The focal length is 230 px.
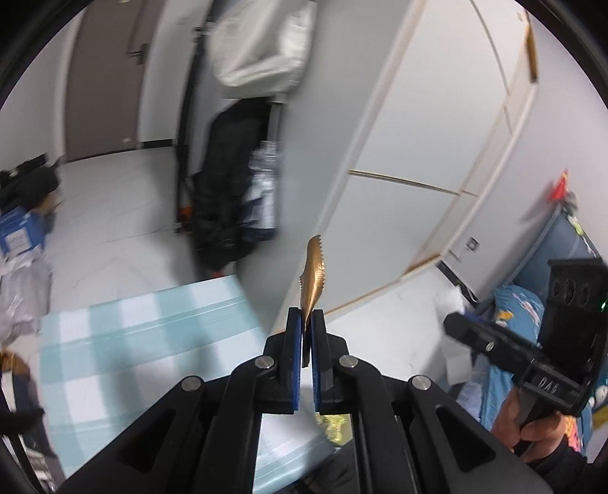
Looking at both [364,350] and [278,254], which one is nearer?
[278,254]

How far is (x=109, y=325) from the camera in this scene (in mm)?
285

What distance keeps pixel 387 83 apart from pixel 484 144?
767 mm

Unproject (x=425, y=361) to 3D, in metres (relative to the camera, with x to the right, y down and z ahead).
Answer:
(0.620, 0.521, 0.992)

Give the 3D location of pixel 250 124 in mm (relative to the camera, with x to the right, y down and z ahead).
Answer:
(-108, -280, 419)

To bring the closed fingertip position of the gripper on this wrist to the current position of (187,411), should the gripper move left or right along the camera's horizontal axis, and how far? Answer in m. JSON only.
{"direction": "left", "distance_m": 0.033}

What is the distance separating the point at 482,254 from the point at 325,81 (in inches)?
66.50

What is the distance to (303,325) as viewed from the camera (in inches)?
4.20

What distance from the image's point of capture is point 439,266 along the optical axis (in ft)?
5.540

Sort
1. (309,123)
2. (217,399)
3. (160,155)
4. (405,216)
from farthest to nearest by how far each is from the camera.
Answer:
(160,155) > (405,216) > (309,123) > (217,399)

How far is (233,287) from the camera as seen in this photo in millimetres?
440

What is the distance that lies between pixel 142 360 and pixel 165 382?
0.053 m

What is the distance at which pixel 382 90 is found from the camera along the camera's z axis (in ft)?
0.913

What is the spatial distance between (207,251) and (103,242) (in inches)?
31.79

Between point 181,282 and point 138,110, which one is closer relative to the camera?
point 181,282

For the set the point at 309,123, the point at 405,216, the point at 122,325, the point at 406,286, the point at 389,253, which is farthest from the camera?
the point at 406,286

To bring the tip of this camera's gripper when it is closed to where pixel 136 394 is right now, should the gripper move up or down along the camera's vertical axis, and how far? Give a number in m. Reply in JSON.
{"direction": "down", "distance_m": 0.163}

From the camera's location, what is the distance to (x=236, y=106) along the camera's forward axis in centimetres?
42.3

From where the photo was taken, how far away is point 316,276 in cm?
11.0

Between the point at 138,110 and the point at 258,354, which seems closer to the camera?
the point at 258,354

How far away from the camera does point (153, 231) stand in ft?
3.381

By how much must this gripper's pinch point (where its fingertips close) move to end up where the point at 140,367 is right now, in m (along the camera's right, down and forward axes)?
(-0.248, 0.131, 0.136)

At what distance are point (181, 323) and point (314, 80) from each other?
0.509 m

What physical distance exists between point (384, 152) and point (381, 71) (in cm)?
16.5

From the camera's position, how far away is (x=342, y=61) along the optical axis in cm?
29.7

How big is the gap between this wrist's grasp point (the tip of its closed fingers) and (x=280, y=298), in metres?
0.497

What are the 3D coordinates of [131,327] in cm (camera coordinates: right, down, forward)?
(-28.8, 11.5, 30.3)
